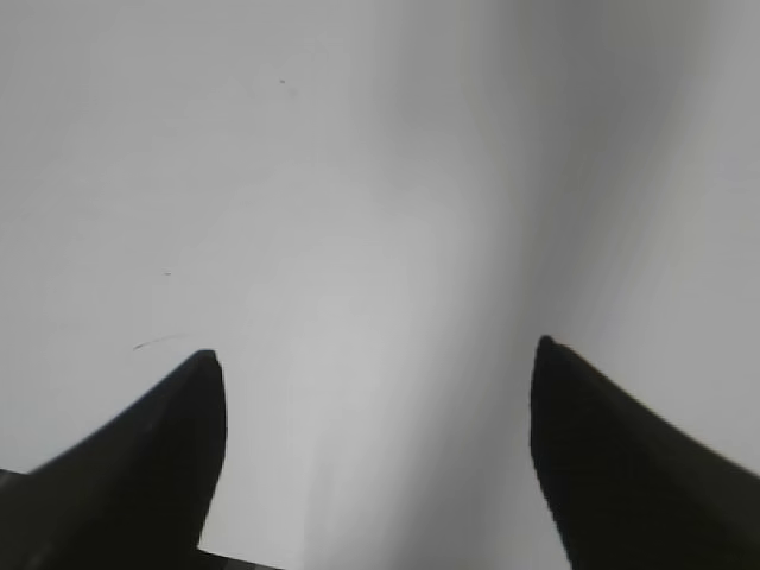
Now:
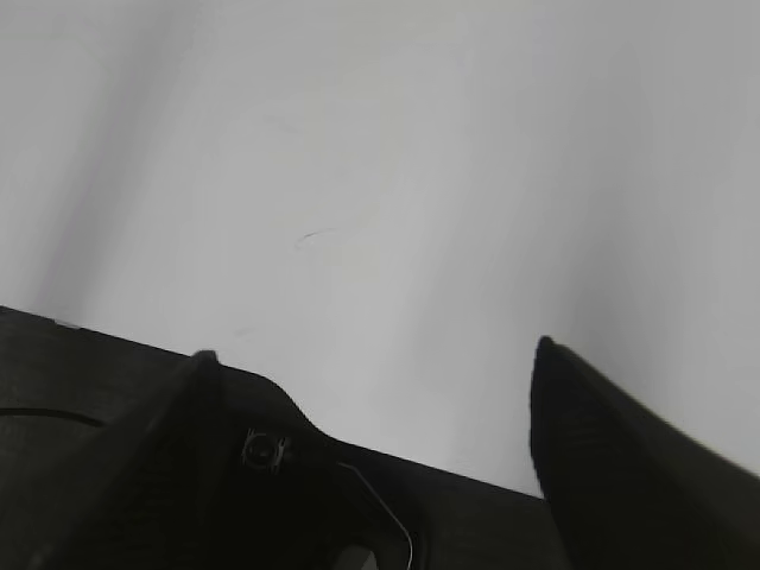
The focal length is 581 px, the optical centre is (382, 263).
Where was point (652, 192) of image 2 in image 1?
[534, 294]
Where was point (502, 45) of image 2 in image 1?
[351, 92]
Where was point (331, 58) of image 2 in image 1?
[122, 113]
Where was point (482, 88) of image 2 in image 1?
[328, 157]
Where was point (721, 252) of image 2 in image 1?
[605, 362]
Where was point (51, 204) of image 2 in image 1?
out of view
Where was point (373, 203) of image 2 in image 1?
[208, 311]
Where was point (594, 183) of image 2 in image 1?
[467, 283]
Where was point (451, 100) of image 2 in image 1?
[290, 174]
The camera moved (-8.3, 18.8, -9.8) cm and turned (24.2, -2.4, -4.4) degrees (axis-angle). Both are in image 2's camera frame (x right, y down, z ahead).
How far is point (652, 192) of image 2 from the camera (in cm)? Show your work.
Match in image 1: (534, 294)
Lens distortion: small
Corrected for the turn = (534, 294) rotated by (-24.2, 2.4, 4.4) degrees = (569, 580)
Shift in y = 580 - 192 = 388 px
Pixels from centre = 580 - 263 = 317 px
Depth = (focal length * move down - pixels from centre * move ahead) / shift = (581 * 18.8 - 317 * (-9.8)) / 388 = (10922.8 - (-3106.6)) / 388 = 14029.4 / 388 = 36.2 cm
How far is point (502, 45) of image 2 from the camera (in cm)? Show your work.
Match in image 1: (351, 92)
Lens distortion: small
Corrected for the turn = (351, 92) rotated by (-24.2, 2.4, 4.4) degrees = (380, 342)
Shift in y = 342 - 45 = 297 px
Pixels from centre = 342 - 263 = 79 px
Depth = (focal length * move down - pixels from centre * move ahead) / shift = (581 * 18.8 - 79 * (-9.8)) / 297 = (10922.8 - (-774.2)) / 297 = 11697 / 297 = 39.4 cm
